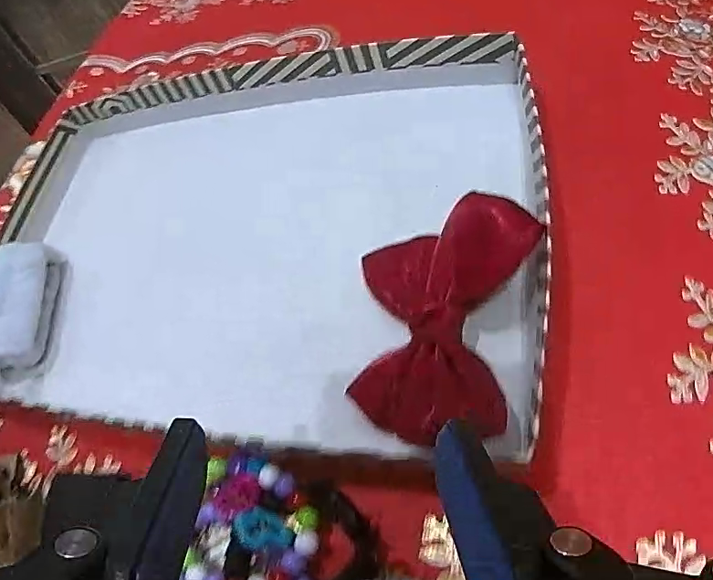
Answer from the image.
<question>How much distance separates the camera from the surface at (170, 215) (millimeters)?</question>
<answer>329 mm</answer>
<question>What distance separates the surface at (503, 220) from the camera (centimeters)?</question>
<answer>22.3 cm</answer>
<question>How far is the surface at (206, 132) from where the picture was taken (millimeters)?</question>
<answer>360 mm</answer>
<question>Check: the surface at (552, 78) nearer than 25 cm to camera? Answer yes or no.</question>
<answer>No</answer>
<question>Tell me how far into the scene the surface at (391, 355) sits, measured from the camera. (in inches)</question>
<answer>9.0 in</answer>
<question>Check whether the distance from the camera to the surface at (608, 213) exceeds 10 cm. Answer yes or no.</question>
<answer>Yes</answer>
